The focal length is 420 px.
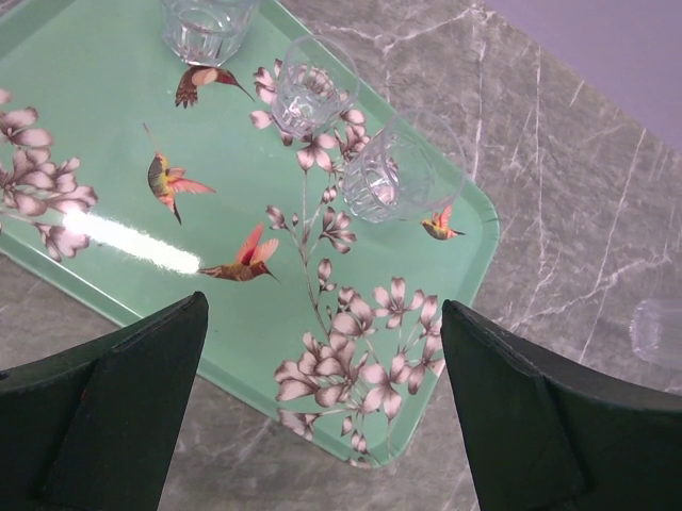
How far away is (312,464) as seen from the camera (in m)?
0.353

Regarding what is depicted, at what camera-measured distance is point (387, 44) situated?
45.5cm

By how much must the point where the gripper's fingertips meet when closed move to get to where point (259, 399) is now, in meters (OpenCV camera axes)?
(-0.058, 0.095, 0.183)

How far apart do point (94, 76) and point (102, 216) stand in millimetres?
112

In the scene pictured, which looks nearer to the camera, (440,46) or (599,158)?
(440,46)

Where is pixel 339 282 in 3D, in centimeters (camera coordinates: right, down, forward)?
(0.0, 2.2, 38.2)

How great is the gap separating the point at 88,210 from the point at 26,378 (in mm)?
269

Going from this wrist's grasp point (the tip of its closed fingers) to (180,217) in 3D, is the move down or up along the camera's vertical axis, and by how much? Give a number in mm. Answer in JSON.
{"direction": "up", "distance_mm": 50}

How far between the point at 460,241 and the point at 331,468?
0.857ft

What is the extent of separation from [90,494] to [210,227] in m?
0.273

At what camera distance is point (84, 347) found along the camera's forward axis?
9.6 cm

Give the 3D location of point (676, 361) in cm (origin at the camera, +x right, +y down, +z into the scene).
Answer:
(48.1, 14.8, 58.9)

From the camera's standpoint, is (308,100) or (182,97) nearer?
(182,97)

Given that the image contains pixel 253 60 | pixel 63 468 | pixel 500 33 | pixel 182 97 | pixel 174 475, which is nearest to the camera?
pixel 63 468

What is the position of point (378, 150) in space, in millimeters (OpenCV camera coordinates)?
(36, -100, 386)

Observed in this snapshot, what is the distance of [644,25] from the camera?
51.7 centimetres

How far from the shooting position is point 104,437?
8.7 cm

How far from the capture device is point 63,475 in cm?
7.5

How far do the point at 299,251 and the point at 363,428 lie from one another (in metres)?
0.168

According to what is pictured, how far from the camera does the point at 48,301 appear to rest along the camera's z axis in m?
0.290

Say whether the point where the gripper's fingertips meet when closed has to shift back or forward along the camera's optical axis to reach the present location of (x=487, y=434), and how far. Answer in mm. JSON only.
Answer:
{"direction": "back", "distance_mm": 47}

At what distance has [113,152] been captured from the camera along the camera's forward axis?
1.043 feet

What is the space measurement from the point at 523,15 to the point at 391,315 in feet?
1.467

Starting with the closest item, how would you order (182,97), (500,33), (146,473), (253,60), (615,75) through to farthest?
1. (146,473)
2. (182,97)
3. (253,60)
4. (500,33)
5. (615,75)

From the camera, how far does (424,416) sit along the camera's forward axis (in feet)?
1.332

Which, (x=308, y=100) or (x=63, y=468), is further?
(x=308, y=100)

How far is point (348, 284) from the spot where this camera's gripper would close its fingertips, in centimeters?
23.8
